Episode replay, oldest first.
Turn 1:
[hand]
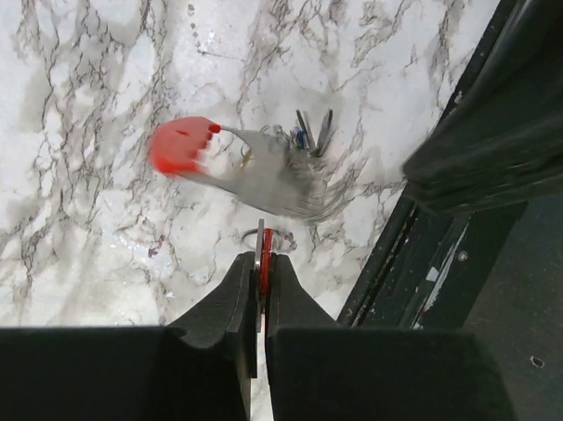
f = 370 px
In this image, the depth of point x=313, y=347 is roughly 0.033 m.
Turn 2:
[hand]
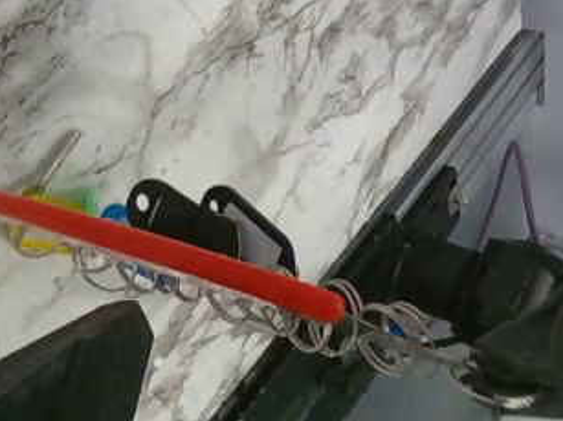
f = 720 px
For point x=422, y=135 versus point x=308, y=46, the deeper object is point x=422, y=135.
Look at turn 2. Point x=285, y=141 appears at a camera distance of 0.431 m.
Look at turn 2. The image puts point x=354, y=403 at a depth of 0.610 m.
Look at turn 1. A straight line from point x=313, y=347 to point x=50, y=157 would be 0.360 m long.
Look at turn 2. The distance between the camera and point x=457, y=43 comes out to 0.585 m.
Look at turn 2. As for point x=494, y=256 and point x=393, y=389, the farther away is point x=393, y=389.
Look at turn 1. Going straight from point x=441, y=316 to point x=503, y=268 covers 0.098 m.
